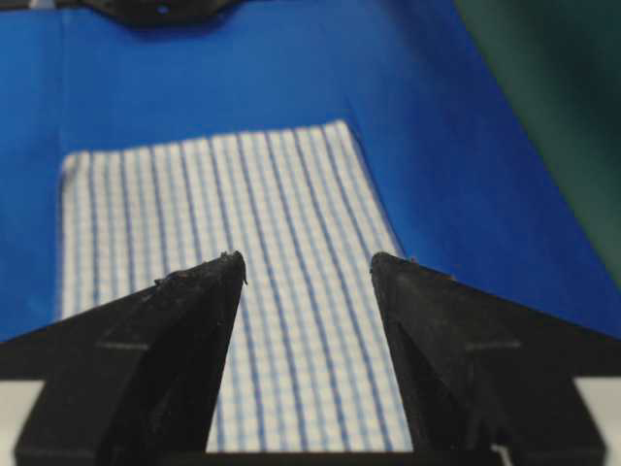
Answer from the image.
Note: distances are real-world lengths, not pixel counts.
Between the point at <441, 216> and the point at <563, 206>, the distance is 116 millimeters.
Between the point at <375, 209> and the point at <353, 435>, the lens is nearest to the point at <353, 435>.
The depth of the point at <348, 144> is 593 millimeters.
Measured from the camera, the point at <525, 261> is 526 millimeters away.
